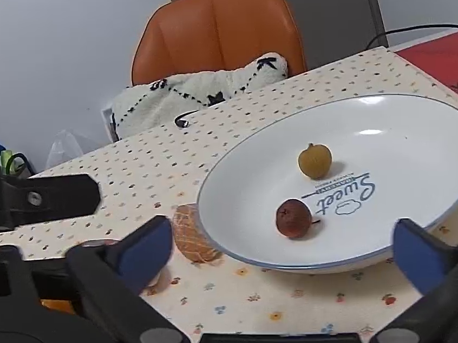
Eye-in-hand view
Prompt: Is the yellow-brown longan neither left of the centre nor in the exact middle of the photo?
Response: yes

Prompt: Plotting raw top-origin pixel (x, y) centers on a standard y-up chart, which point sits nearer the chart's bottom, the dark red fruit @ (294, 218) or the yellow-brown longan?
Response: the yellow-brown longan

